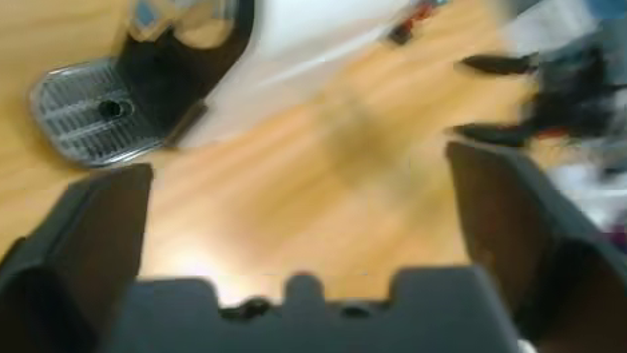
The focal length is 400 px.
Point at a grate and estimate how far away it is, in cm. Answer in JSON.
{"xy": [87, 114], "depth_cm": 30.9}
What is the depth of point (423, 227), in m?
0.54
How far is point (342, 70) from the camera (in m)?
0.53
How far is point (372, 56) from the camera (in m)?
0.57
